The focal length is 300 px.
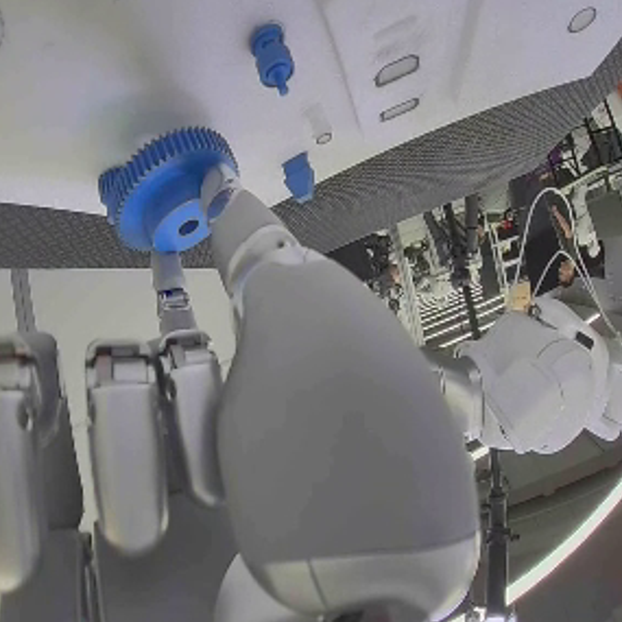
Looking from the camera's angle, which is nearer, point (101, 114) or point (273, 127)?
point (101, 114)

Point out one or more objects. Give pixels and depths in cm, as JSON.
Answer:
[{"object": "small blue peg", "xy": [271, 53], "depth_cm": 9.4}]

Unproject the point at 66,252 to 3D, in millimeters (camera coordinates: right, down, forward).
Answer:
(-207, -42, 191)

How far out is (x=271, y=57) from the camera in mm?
94

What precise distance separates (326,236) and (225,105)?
1.282ft

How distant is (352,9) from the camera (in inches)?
3.49

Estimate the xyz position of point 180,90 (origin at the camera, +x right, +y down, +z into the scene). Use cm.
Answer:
(-5.3, -7.8, 10.4)

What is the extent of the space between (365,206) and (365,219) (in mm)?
82

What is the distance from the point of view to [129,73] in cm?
8.3

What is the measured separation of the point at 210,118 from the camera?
13.1 cm

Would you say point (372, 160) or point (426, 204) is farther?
point (426, 204)

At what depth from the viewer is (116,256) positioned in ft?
0.820

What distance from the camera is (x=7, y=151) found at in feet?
0.243

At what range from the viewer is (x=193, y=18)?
7.6 cm

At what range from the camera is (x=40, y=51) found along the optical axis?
0.052 m

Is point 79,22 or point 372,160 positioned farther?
point 372,160

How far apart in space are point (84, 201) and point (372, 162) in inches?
9.52

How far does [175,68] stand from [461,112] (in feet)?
0.683
